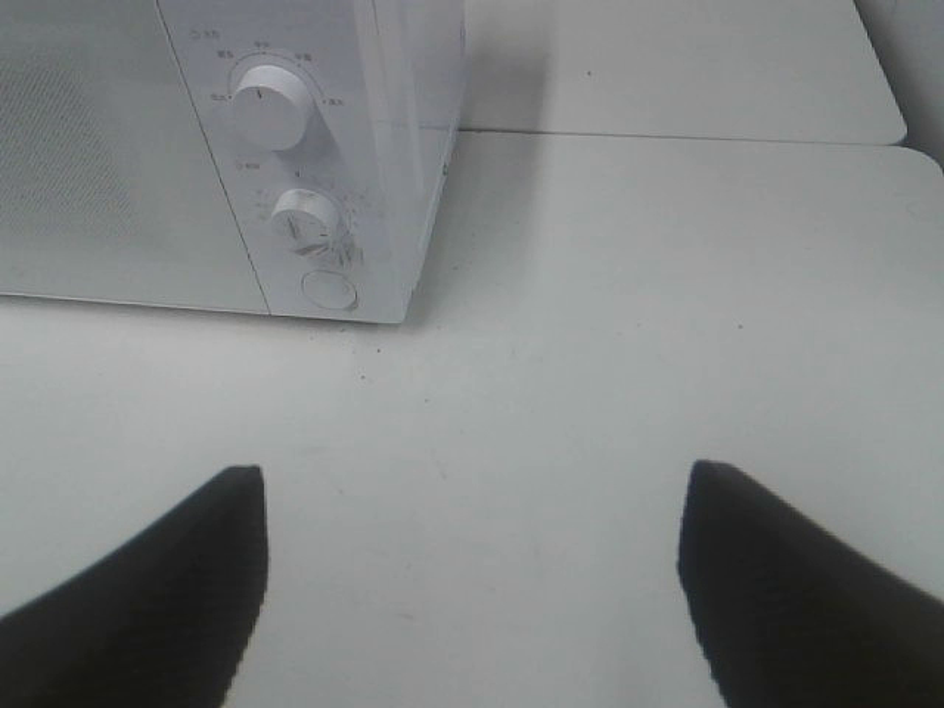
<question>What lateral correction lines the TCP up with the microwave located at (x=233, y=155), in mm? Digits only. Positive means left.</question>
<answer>120</answer>
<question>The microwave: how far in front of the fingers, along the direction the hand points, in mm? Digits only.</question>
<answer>301</answer>
